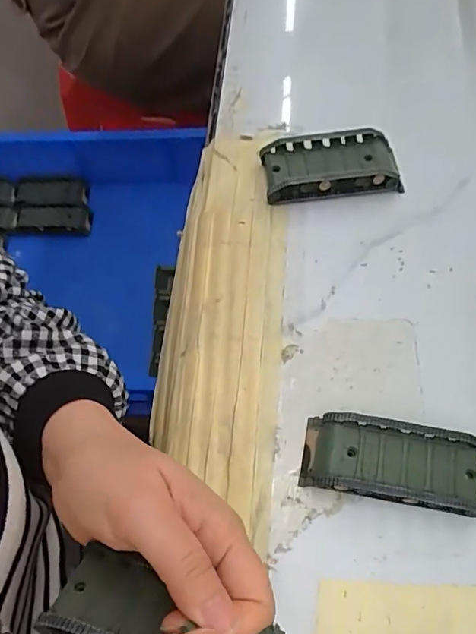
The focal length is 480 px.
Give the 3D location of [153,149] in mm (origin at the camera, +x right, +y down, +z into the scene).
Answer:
(-108, -196, 682)

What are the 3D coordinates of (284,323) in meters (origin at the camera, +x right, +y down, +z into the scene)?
(0.030, 0.011, 0.316)

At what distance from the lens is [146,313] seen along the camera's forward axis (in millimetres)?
730

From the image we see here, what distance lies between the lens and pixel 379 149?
38.2cm

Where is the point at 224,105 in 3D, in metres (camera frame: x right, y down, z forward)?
(-0.011, -0.154, 0.427)

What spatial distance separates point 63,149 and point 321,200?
0.46 m

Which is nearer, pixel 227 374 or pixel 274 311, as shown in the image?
pixel 227 374

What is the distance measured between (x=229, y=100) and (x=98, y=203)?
1.157 feet

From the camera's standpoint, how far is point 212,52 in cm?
77.9

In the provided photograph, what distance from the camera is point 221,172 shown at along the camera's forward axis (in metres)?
0.39

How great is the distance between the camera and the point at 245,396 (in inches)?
11.14

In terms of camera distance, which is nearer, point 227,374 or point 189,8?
point 227,374

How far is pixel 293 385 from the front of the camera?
293mm

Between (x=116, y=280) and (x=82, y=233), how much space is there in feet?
0.28

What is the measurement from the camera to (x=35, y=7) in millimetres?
822

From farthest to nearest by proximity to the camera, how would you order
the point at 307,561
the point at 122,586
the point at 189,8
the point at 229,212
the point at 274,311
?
1. the point at 189,8
2. the point at 229,212
3. the point at 274,311
4. the point at 307,561
5. the point at 122,586

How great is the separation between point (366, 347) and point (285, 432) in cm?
7.8

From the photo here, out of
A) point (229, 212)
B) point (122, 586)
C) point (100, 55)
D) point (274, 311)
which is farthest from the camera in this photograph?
point (100, 55)

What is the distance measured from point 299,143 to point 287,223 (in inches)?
2.33

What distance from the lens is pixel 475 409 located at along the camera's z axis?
27.9 centimetres

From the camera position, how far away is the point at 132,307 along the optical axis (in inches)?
28.84

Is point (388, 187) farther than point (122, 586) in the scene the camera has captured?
Yes

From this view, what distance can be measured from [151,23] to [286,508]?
29.50 inches
